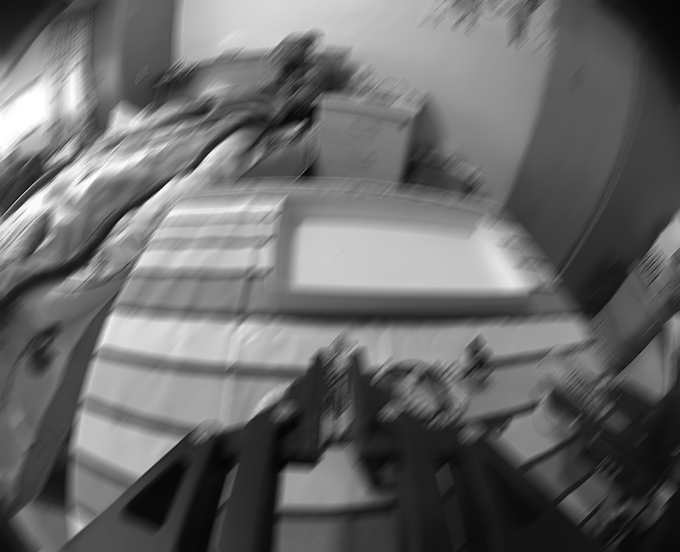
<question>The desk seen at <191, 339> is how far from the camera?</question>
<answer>About 19.1 centimetres</answer>
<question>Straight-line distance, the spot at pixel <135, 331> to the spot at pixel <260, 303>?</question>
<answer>About 12.7 centimetres</answer>
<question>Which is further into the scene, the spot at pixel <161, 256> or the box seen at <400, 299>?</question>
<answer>The spot at pixel <161, 256></answer>
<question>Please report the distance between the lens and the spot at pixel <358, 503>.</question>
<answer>About 12.5 centimetres</answer>
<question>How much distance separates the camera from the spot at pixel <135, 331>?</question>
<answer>About 18.6 centimetres</answer>
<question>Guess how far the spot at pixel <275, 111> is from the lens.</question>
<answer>About 88.7 centimetres</answer>
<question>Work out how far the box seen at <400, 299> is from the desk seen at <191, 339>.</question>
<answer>About 17.8 centimetres</answer>
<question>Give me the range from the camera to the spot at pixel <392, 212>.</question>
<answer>About 31.9 centimetres</answer>
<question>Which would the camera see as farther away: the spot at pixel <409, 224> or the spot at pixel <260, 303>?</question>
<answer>The spot at pixel <409, 224></answer>
